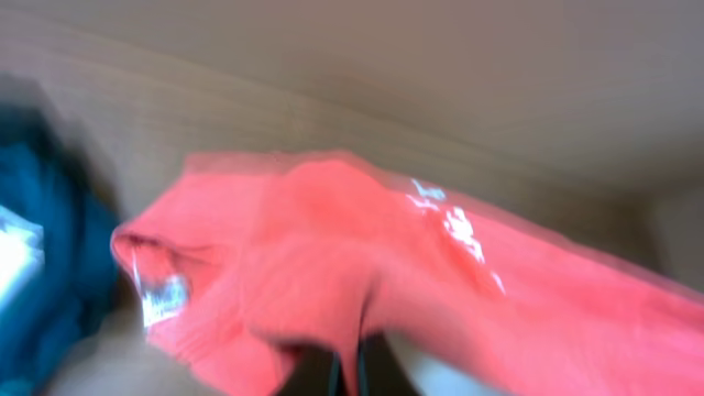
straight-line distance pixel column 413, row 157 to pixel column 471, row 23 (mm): 264
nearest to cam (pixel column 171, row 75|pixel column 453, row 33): pixel column 453, row 33
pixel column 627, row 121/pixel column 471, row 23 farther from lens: pixel column 627, row 121
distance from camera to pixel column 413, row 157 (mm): 643
